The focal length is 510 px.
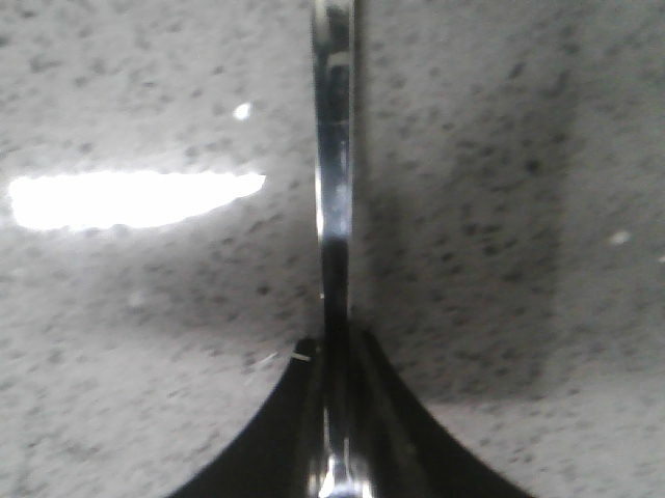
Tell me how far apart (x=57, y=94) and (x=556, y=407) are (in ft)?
0.452

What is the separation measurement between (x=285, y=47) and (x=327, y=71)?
0.033ft

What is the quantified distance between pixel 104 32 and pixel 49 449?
10.6 cm

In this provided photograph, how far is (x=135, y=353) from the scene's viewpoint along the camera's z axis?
0.413 feet

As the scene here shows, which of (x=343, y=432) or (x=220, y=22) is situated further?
(x=343, y=432)

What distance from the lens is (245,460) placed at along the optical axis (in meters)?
0.069

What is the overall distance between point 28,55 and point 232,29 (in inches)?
1.62

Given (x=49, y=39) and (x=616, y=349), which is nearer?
(x=49, y=39)

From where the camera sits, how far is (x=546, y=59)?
10.5 cm

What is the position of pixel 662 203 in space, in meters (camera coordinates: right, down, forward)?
(0.074, -0.007, 0.115)

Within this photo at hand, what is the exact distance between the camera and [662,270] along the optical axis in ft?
0.395

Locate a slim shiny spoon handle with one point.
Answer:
[335,156]

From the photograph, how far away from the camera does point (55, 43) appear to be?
0.102m

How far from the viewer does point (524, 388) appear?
0.428 ft

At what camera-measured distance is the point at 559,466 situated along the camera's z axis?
0.456ft

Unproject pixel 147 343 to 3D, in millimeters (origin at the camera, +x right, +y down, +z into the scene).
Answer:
(-44, 26, 125)

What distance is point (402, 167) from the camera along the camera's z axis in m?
0.112
